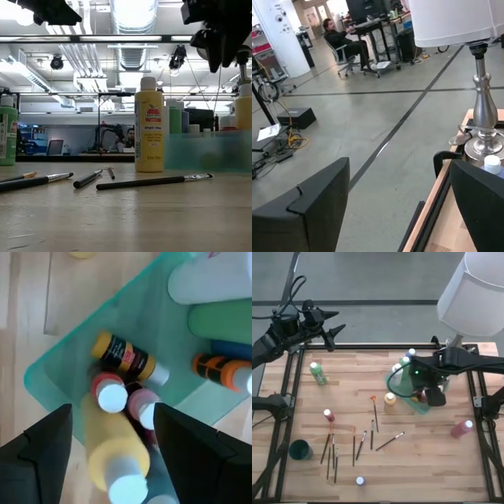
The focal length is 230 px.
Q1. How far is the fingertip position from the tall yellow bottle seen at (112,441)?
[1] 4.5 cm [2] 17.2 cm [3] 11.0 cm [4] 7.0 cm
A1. [4]

